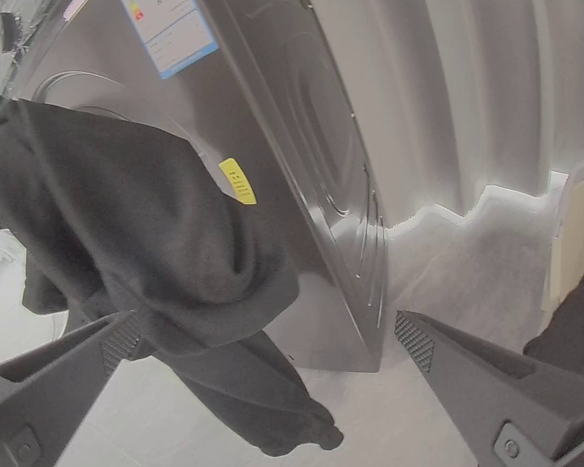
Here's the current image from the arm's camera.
Query: What depth does the camera see the spot at pixel (114, 21) at?
(A) 26 cm (B) 17 cm
Result: B
Query: I want to know how far the spot at pixel (322, 272) is from the camera.
(A) 33 cm (B) 59 cm
Result: A
Query: What's the distance to the spot at pixel (151, 19) from the camera position?
(A) 40 cm (B) 26 cm (C) 17 cm (D) 62 cm
Result: C
Query: The spot at pixel (427, 152) closer than the spot at pixel (270, 54)?
(A) Yes (B) No
Result: B
Query: Tell me the distance from the viewpoint to the spot at pixel (307, 256).
(A) 9 cm (B) 62 cm (C) 32 cm (D) 17 cm
Result: C
Query: How far from the camera would you say the spot at pixel (149, 81) is?
(A) 101 cm (B) 21 cm (C) 46 cm
Result: B
